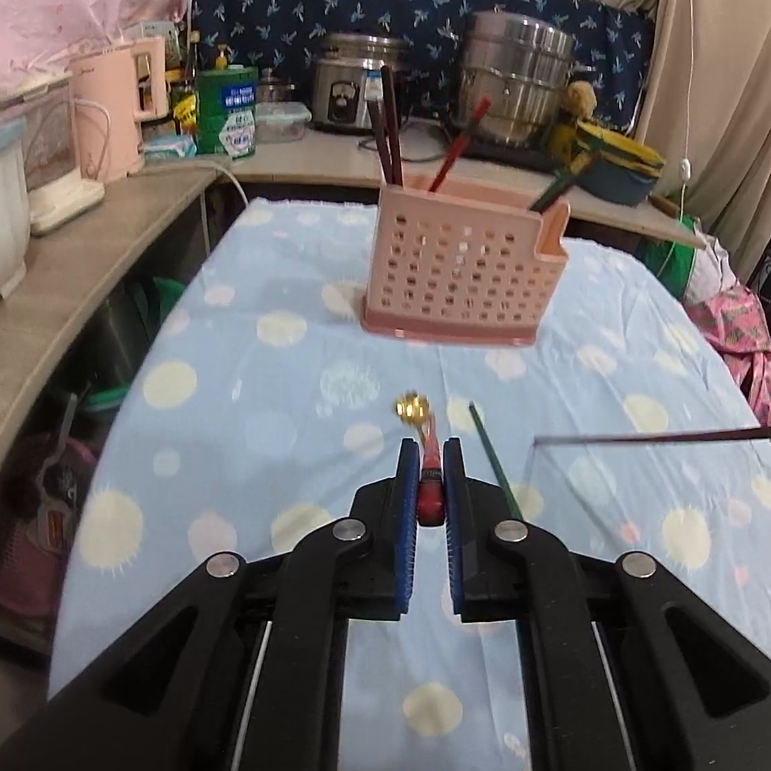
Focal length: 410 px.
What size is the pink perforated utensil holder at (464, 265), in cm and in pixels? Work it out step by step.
Real span ~ 15.8 cm
Edges: (455, 342), (480, 182)
Span in pixels = sqrt((480 - 455)**2 + (342 - 182)**2) = 162 px
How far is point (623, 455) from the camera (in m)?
0.333
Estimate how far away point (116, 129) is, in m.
0.465
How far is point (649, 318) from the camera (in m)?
0.529
